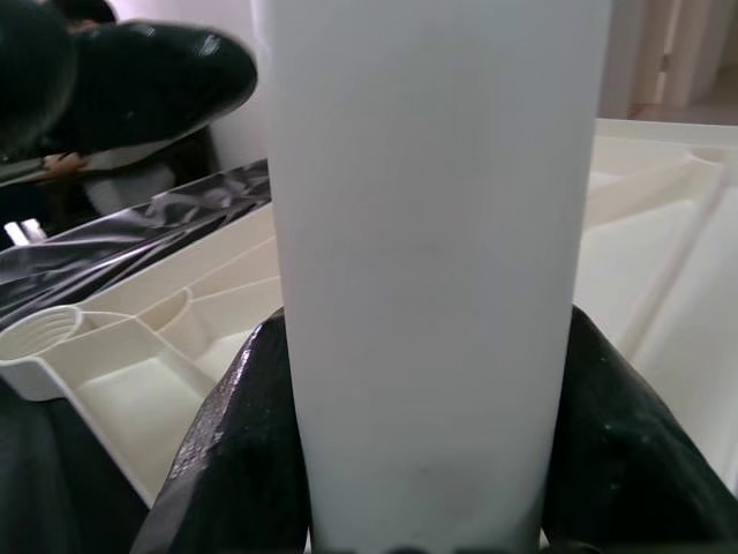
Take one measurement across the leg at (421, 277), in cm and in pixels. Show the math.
True span ≈ 3.7 cm
Edge pixels: (281, 277), (574, 277)
Span in pixels = 574 - 281 = 293 px
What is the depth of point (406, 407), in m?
0.054
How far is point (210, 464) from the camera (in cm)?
5.4
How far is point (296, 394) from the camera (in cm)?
6.0
